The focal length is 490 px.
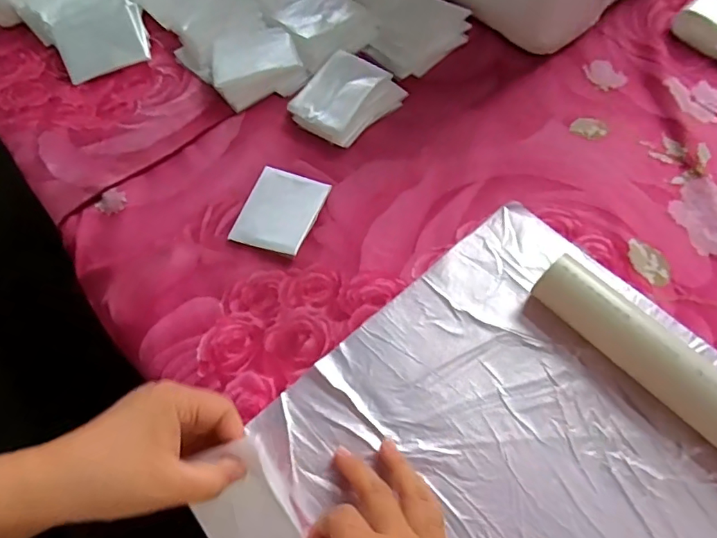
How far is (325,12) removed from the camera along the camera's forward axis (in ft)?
1.662

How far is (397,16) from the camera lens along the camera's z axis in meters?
0.512

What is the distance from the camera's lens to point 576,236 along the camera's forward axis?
16.29 inches

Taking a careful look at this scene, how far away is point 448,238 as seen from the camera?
0.417 metres

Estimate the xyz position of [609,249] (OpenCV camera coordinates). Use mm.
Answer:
(203, -15, 407)

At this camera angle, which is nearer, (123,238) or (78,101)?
(123,238)

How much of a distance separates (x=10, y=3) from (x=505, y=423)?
0.664 metres

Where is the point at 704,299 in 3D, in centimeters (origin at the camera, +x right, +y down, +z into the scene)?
(26.4, 2.4, 38.6)

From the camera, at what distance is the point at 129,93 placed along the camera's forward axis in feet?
1.675

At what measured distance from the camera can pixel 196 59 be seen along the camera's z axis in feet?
1.690

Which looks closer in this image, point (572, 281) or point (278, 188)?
point (572, 281)

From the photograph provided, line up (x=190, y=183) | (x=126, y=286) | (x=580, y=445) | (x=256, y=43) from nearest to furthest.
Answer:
(x=580, y=445) < (x=126, y=286) < (x=190, y=183) < (x=256, y=43)

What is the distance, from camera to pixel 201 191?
440 mm

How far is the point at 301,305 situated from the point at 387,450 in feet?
0.423

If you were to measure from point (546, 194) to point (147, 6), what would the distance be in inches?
18.81

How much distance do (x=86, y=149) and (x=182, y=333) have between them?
8.99 inches

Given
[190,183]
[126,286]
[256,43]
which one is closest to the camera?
[126,286]

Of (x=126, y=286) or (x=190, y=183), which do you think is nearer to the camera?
(x=126, y=286)

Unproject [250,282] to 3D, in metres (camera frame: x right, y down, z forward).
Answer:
(-0.089, 0.011, 0.402)

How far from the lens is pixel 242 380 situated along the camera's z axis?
36.4cm

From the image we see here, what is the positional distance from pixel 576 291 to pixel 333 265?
0.183 m

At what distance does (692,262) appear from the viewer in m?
0.400

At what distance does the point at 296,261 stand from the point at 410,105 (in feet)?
0.653
